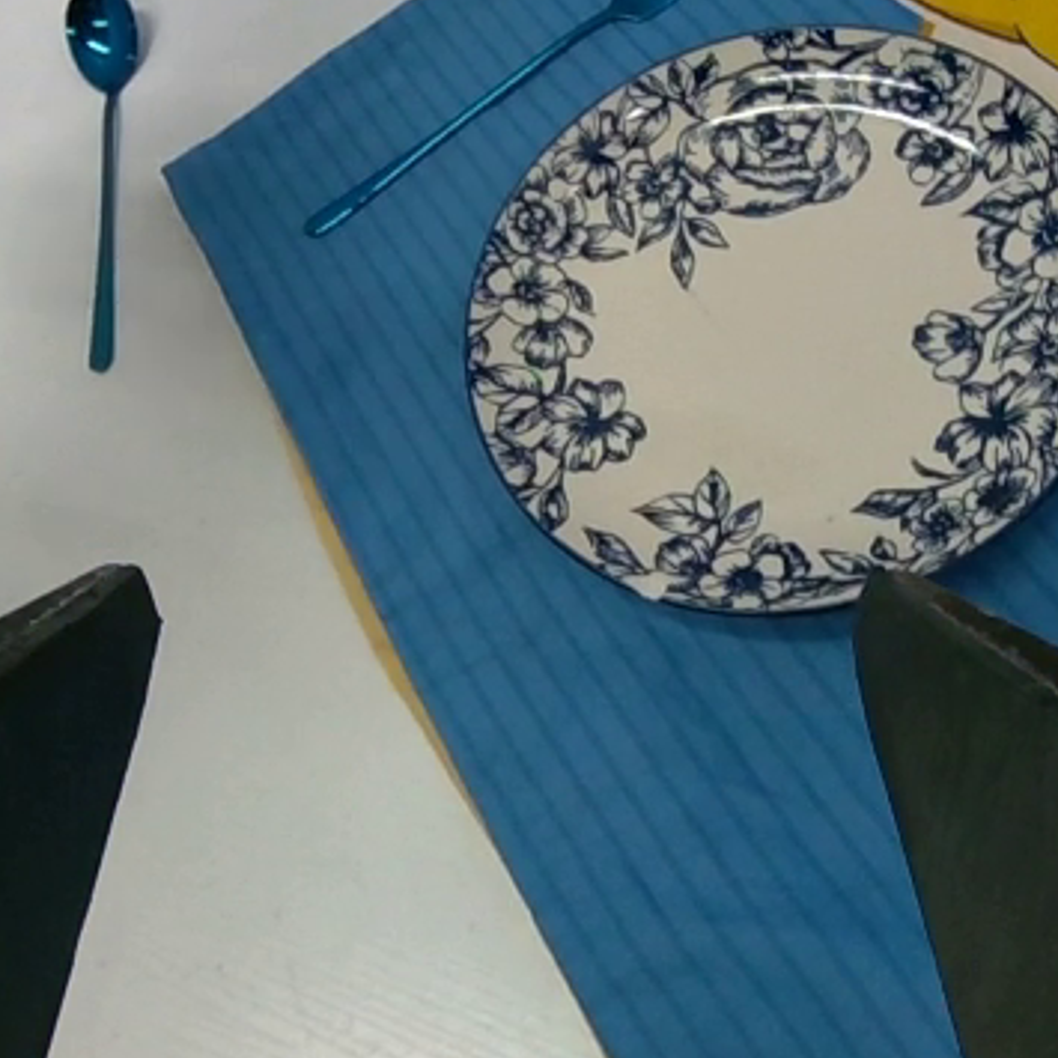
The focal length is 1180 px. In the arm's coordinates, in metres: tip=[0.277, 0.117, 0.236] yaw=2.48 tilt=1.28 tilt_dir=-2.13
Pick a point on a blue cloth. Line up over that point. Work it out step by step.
Blue cloth: at (669, 770)
Spot straight below the gripper: (772, 785)
Gap right in the picture ≈ -0.031 m
Gap up in the picture ≈ 0.005 m
Picture right, in the arm's axes = (cos(yaw), sin(yaw)) = (cos(2.48), sin(2.48)) = (-0.789, 0.614)
Picture up, in the arm's axes = (-sin(yaw), cos(yaw)) = (-0.614, -0.789)
Move = gap right · picture right + gap up · picture up = -0.031 · (-0.789, 0.614) + 0.005 · (-0.614, -0.789) = (0.021, -0.023) m
New position = tip + move = (0.277, 0.117) + (0.021, -0.023) = (0.298, 0.094) m
Distance to move = √(0.021² + (-0.023)²) = 0.031 m
Lined up already (within 0.02 m)? 0.031 ≥ 0.02, so no
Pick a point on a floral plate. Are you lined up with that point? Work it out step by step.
Floral plate: at (800, 308)
Spot straight below the gripper: (772, 785)
Gap right in the picture ≈ 0.024 m
Gap up in the picture ≈ 0.154 m
Picture right, in the arm's axes = (cos(yaw), sin(yaw)) = (cos(2.48), sin(2.48)) = (-0.789, 0.614)
Picture up, in the arm's axes = (-sin(yaw), cos(yaw)) = (-0.614, -0.789)
Move = gap right · picture right + gap up · picture up = 0.024 · (-0.789, 0.614) + 0.154 · (-0.614, -0.789) = (-0.113, -0.107) m
New position = tip + move = (0.277, 0.117) + (-0.113, -0.107) = (0.164, 0.010) m
Distance to move = √((-0.113)² + (-0.107)²) = 0.156 m
Lined up (within 0.02 m)? 0.156 ≥ 0.02, so no
